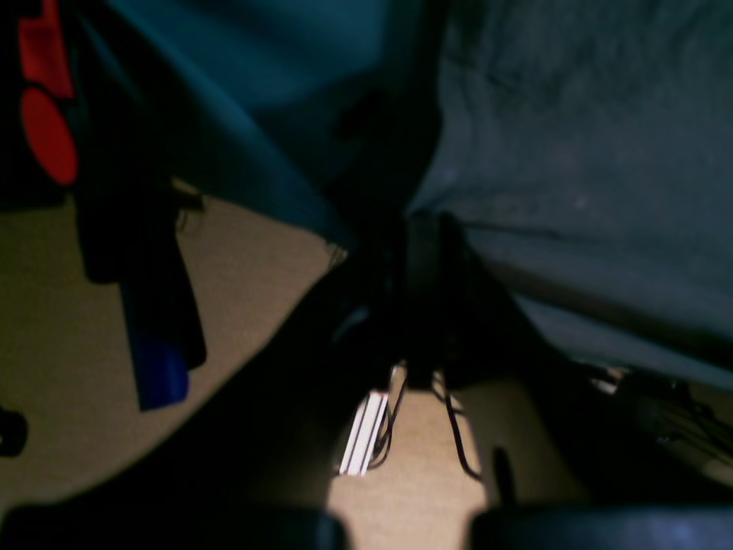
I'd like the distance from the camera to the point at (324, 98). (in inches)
5.8 in
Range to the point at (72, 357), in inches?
33.8 in
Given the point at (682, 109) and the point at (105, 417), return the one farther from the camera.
The point at (105, 417)
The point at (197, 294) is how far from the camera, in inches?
34.7 in
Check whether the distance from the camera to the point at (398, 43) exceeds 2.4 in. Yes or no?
Yes
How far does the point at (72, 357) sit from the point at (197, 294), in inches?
9.9 in
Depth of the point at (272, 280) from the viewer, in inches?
35.5 in
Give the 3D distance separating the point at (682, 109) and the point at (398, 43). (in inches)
4.9 in
